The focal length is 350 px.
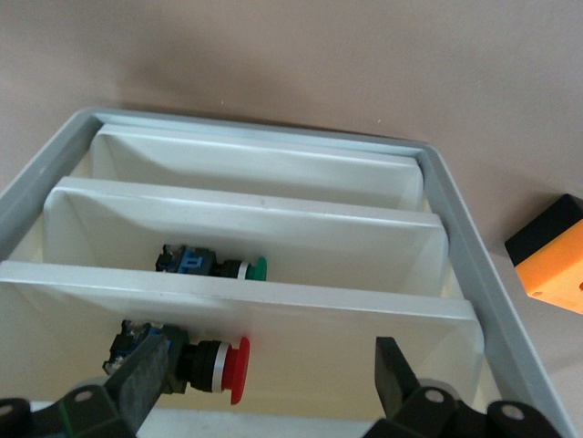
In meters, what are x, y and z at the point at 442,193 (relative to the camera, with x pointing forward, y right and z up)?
(0.244, 0.102, 0.020)

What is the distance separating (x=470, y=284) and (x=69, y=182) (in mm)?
251

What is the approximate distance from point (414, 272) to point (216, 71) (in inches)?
8.09

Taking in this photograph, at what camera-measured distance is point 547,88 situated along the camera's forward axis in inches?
9.88

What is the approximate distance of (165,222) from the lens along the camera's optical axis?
24.5cm

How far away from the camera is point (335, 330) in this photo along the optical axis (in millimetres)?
200

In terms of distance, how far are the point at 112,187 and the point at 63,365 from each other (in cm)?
11.7

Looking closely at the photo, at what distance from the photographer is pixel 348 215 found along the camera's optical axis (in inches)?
9.07

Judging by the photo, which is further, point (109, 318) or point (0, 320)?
point (109, 318)

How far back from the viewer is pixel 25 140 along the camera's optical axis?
314mm

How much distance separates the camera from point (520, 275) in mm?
339

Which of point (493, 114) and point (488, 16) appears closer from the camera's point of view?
point (488, 16)

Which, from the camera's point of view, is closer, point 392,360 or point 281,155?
point 392,360

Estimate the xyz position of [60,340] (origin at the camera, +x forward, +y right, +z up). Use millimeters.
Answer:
(214, -143, -72)

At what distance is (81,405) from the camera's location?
3.91 inches

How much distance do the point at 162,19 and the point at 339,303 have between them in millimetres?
218

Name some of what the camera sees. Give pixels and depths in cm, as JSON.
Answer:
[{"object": "red-capped button", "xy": [191, 363], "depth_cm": 20.4}, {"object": "shallow white tray drawers", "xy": [256, 229], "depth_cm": 24.5}, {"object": "green-capped button", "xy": [215, 267], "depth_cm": 25.9}]

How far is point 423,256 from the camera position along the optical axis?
9.57 inches
